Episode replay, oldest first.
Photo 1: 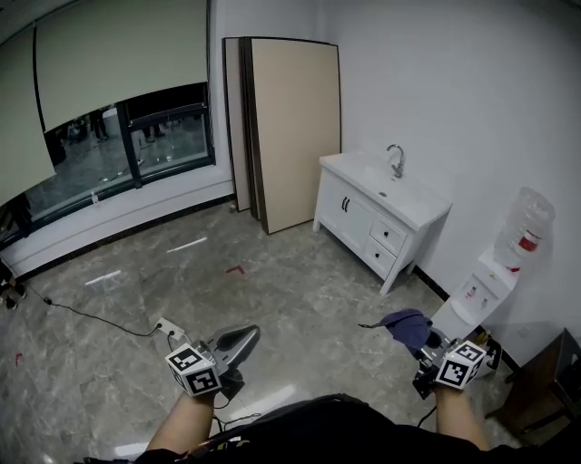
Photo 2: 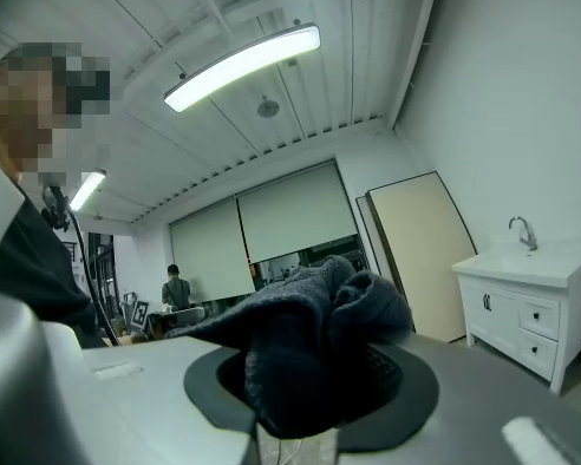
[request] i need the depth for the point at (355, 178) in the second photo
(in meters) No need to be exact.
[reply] 2.4 metres
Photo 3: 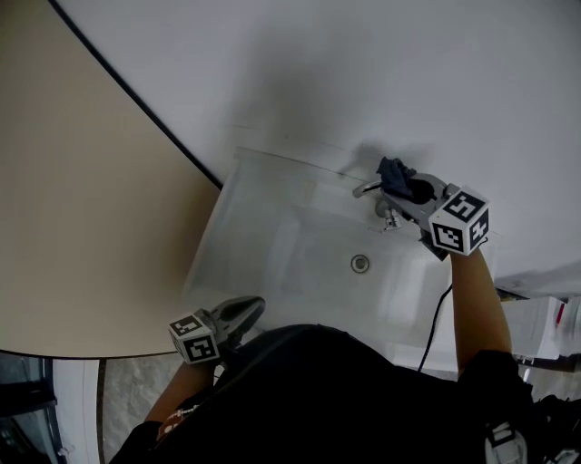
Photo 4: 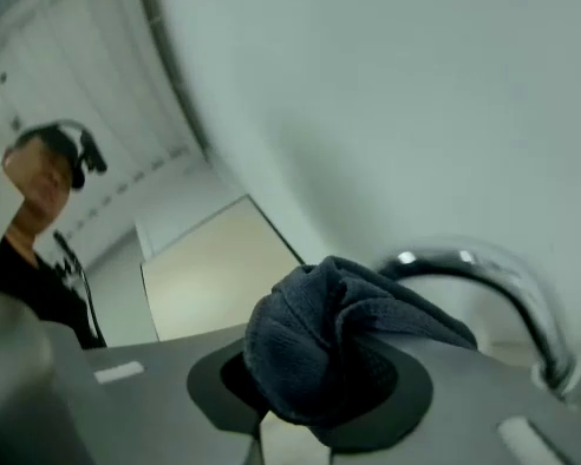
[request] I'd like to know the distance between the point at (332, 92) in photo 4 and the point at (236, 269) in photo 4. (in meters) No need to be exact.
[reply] 0.9 metres
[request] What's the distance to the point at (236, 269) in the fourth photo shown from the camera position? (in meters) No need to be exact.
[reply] 1.0 metres
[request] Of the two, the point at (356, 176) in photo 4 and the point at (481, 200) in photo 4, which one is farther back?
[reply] the point at (356, 176) in photo 4
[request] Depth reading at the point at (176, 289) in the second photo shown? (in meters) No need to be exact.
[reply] 2.8 metres
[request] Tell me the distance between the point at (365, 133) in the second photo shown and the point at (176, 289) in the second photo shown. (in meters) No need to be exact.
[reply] 4.0 metres
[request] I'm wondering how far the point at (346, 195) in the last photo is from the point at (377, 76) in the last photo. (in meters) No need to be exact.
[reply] 0.2 metres
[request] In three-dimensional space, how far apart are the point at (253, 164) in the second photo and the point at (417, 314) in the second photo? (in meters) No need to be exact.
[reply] 3.1 metres
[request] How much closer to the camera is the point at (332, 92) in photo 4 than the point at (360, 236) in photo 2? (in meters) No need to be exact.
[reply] 2.2 metres
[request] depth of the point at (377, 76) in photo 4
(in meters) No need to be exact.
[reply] 0.1 metres
